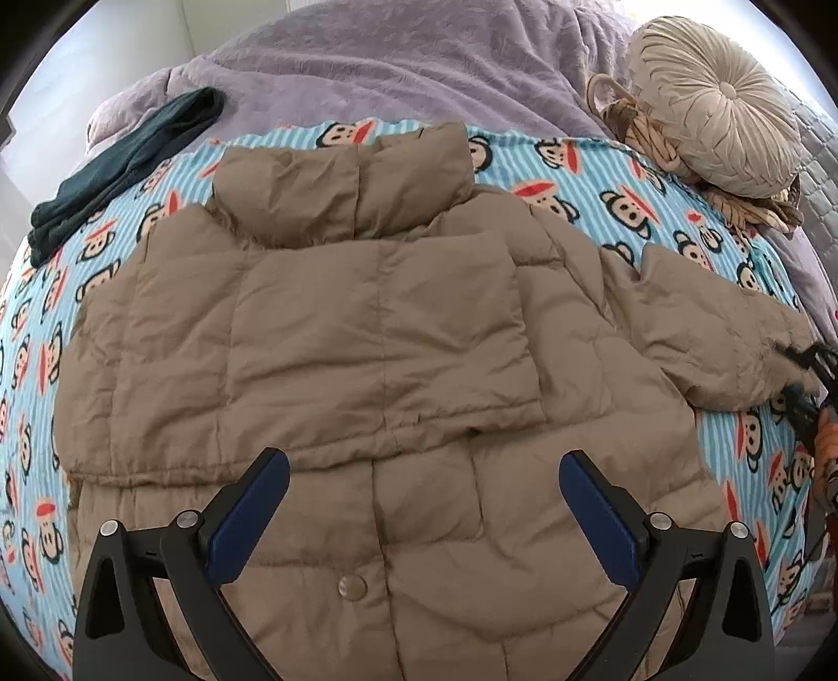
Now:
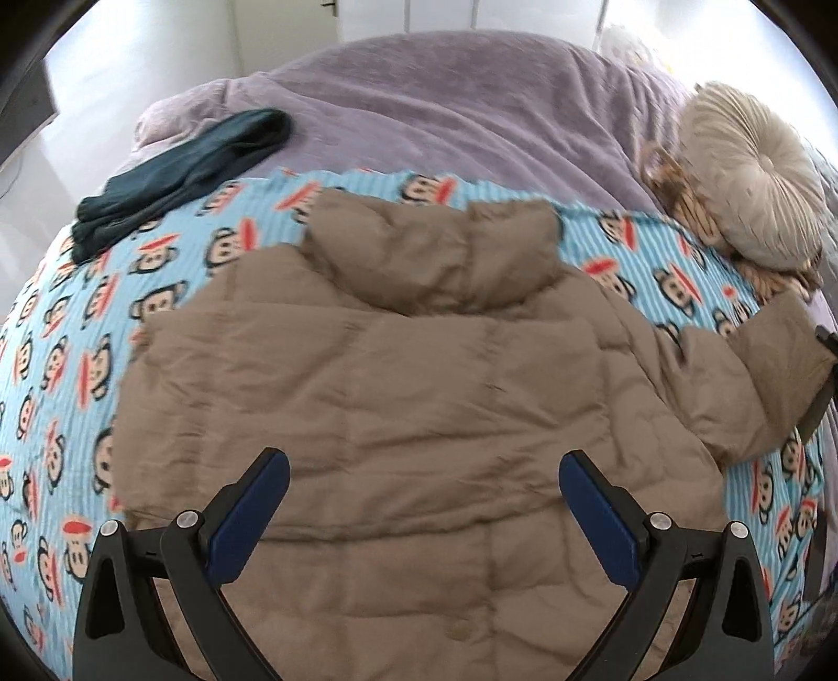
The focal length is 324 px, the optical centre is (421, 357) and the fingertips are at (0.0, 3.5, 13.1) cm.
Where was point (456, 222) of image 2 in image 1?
[355, 154]
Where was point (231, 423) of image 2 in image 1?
[134, 373]
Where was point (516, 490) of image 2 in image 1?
[405, 422]
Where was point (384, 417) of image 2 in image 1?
[261, 349]
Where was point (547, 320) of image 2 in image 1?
[451, 235]
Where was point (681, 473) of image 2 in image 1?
[634, 405]
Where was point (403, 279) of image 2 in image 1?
[291, 215]
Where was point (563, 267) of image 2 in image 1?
[481, 187]
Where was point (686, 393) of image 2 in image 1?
[639, 312]
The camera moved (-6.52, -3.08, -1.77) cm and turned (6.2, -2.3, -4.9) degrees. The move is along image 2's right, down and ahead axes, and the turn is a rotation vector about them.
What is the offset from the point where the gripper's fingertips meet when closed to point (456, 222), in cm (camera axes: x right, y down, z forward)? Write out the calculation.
Match in image 1: (355, 154)
Lens distortion: too large to triangulate
Depth ≈ 26.8 cm
Right of the camera ≈ 3.2 cm
Down from the camera ≈ -12.0 cm
Offset = (right, down, depth) - fingertips = (3.2, -12.0, 26.8) - (0.0, 3.5, 13.1) = (3.2, -15.5, 13.7) cm
Between the fingers? no
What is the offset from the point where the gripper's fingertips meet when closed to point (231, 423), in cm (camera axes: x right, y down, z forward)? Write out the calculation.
Match in image 1: (134, 373)
Lens distortion: too large to triangulate
Depth ≈ 17.7 cm
Right of the camera ≈ -12.0 cm
Down from the camera ≈ 4.2 cm
Offset = (right, down, depth) - fingertips = (-12.0, 4.2, 17.7) - (0.0, 3.5, 13.1) = (-12.0, 0.7, 4.6) cm
Between the fingers? no
